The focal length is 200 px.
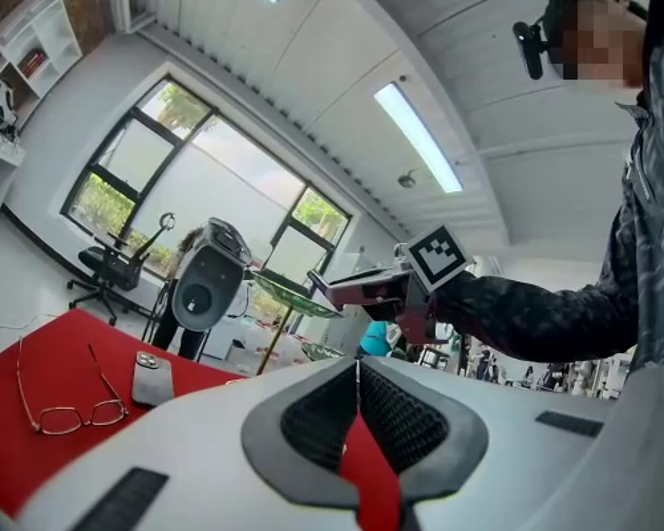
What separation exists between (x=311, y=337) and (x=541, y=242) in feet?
11.009

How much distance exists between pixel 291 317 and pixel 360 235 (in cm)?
168.5

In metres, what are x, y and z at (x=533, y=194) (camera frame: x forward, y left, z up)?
(1.485, -2.184, 0.774)

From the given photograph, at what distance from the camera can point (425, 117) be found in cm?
149.6

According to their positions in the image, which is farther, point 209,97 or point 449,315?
point 209,97

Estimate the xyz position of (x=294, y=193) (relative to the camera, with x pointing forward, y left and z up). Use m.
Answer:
(2.977, 0.596, 1.104)

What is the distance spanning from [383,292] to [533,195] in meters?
2.597

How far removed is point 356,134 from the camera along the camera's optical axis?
2.128m

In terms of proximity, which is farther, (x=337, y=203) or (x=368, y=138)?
(x=337, y=203)

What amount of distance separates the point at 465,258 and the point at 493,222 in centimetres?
299.2

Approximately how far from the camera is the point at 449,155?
174.4 cm

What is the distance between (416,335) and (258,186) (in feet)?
9.747

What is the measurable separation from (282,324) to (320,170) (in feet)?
9.258

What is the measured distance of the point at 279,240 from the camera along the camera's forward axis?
2888 mm

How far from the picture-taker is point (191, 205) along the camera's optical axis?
7.467 ft

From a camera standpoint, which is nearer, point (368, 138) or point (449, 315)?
point (449, 315)

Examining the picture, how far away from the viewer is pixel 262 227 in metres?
2.787

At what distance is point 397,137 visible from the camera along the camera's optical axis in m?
1.892

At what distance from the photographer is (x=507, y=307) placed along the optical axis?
0.188m

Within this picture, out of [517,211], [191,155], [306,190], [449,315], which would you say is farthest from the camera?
[306,190]

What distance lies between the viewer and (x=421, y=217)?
10.030 ft

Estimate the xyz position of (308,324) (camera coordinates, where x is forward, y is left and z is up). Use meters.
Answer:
(2.853, 0.341, -0.849)

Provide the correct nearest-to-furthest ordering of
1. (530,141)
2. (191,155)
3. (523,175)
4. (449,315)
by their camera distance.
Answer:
(449,315) → (530,141) → (523,175) → (191,155)
